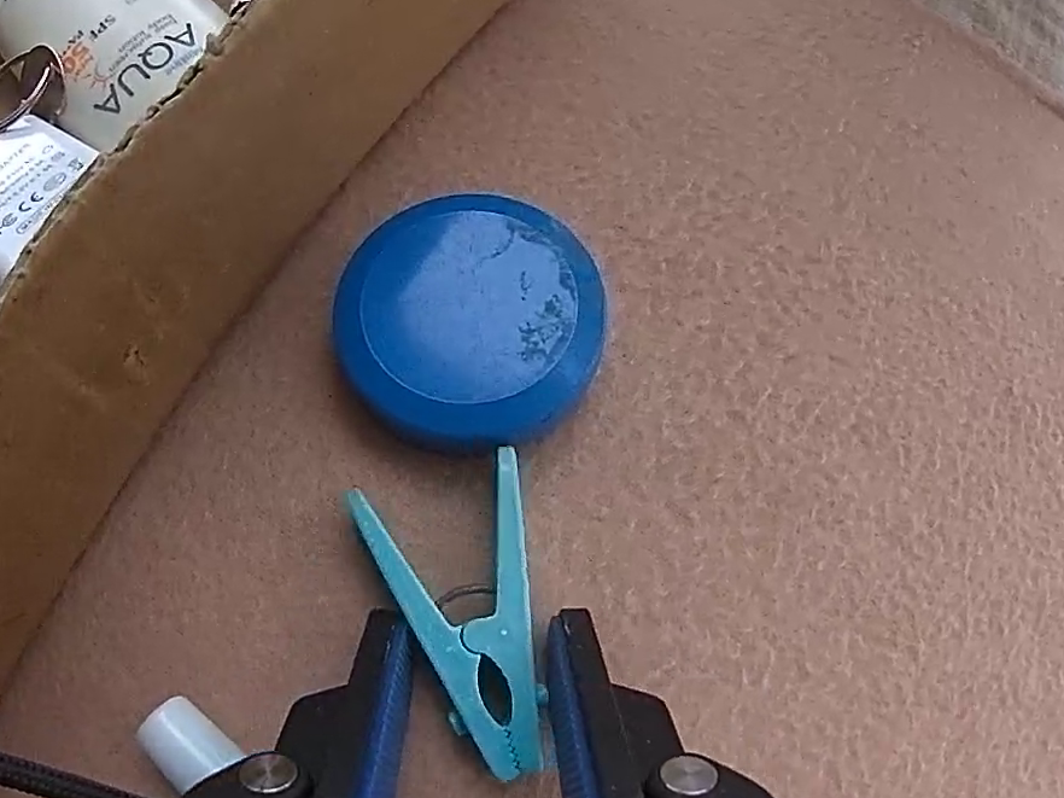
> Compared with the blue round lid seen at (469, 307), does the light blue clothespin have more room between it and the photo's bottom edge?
no
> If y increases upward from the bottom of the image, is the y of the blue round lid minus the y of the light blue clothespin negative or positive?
positive
